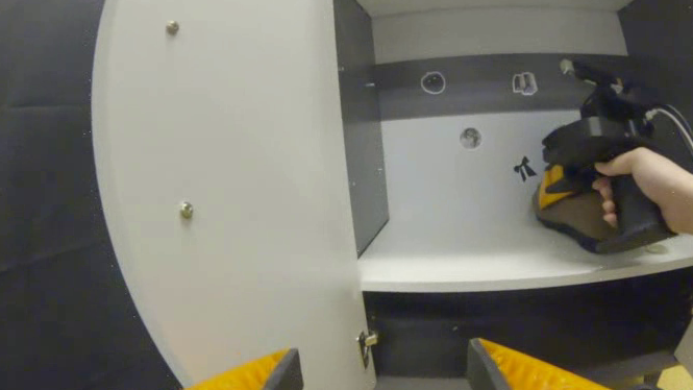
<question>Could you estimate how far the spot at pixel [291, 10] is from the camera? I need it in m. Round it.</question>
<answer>around 0.23m</answer>
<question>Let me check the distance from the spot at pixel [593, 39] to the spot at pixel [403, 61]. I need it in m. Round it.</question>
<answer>around 0.37m</answer>
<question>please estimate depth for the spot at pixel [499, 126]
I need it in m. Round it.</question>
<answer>around 0.53m</answer>
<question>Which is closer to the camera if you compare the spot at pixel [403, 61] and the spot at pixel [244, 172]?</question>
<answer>the spot at pixel [244, 172]</answer>
